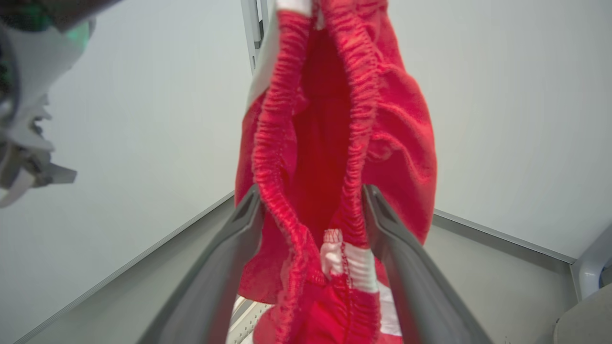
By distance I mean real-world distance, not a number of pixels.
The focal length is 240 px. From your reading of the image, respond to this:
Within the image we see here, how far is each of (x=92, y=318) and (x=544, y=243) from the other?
108.9 centimetres

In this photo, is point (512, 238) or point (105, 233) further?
point (512, 238)

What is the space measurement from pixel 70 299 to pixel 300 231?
26.96 inches

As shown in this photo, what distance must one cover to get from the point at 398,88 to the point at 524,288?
739 mm

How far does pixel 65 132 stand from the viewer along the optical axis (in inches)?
15.55

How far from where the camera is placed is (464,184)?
592mm

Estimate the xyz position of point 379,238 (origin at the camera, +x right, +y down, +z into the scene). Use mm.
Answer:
(27, 25, 86)

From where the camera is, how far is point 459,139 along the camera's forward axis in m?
0.55

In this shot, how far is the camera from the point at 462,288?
55.6 cm

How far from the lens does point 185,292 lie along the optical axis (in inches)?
2.41

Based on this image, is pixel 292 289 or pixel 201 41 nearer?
pixel 292 289

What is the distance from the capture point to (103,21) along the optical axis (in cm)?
38.6

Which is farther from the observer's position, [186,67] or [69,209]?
[186,67]

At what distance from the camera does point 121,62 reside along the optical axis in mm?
428

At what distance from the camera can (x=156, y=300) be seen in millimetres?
555

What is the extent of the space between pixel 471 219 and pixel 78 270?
946 mm

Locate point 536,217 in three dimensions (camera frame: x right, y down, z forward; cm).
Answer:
(54.5, 10.9, 53.3)

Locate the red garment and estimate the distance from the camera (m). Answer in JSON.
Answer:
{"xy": [397, 143], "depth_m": 0.111}
